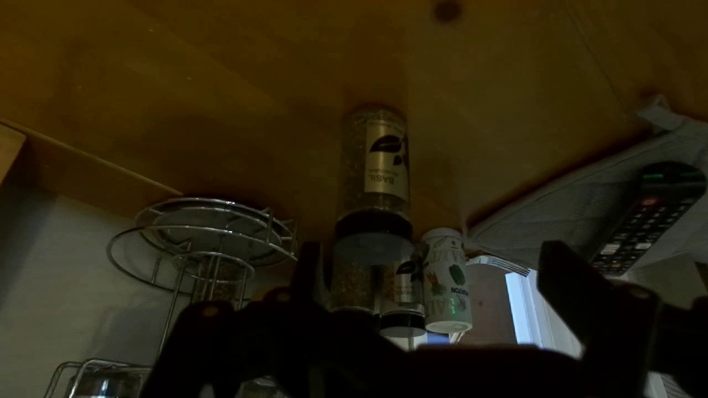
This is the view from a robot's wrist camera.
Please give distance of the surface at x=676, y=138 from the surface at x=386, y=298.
Roughly 9.8 inches
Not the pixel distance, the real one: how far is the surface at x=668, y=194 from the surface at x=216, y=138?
Roughly 11.9 inches
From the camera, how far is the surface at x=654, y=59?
Roughly 8.4 inches
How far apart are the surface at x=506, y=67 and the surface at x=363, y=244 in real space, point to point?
Roughly 4.9 inches
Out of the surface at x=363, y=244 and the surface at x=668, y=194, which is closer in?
The surface at x=363, y=244
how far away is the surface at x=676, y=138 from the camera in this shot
Roughly 9.9 inches
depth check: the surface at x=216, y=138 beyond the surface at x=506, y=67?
Yes
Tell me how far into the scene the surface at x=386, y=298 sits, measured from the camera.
Roughly 14.9 inches
